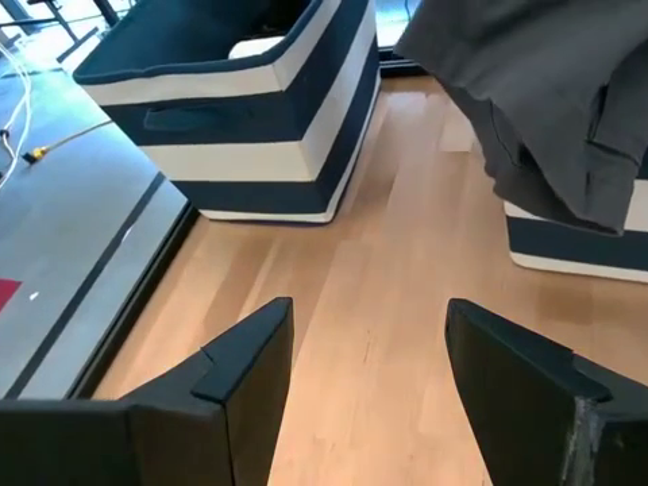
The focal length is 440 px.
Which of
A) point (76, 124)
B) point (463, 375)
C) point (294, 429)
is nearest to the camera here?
point (463, 375)

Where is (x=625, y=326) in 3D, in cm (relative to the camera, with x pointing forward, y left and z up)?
(41.6, -28.9, -8.0)

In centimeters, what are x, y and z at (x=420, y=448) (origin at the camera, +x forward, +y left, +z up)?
(40.1, -8.9, -19.1)

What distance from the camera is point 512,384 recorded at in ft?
0.244

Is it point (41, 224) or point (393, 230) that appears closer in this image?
point (393, 230)

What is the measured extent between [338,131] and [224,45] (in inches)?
11.99

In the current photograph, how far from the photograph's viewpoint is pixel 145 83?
0.445 m

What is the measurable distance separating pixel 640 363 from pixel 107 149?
3.275 metres

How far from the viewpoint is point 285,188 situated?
1.796 feet

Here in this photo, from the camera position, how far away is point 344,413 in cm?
44.0

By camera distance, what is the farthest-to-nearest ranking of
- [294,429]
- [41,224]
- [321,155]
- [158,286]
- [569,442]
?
[41,224]
[158,286]
[321,155]
[294,429]
[569,442]

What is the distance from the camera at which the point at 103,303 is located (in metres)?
2.107

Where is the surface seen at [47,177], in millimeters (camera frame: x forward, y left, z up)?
(3005, 1919, 455)

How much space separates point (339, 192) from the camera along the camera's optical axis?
24.00 inches

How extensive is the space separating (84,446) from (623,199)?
0.944 ft

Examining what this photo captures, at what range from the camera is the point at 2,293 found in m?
2.365

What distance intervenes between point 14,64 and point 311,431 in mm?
5617

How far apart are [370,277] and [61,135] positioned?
360.8cm

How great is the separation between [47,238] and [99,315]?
84.2 cm

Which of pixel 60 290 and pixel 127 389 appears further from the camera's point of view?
pixel 60 290

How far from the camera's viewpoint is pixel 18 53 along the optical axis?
4.622 m

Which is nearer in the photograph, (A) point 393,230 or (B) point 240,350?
(B) point 240,350

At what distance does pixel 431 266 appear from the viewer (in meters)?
0.518
